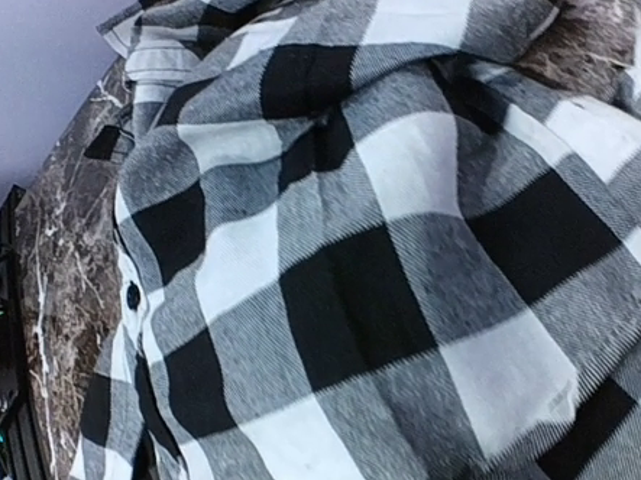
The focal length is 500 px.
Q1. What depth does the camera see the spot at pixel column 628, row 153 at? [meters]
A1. From the viewpoint of this photo, the spot at pixel column 628, row 153 is 0.136 meters away.

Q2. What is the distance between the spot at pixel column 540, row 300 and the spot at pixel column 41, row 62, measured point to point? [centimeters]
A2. Measured in 3D, the distance from the spot at pixel column 540, row 300 to the spot at pixel column 41, row 62 is 55.6 centimeters.

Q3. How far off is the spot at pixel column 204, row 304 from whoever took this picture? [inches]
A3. The spot at pixel column 204, row 304 has a depth from the camera of 7.0 inches.

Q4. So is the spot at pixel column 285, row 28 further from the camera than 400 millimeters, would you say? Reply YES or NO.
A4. NO.

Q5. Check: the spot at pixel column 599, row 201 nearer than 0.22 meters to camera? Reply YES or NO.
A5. YES.

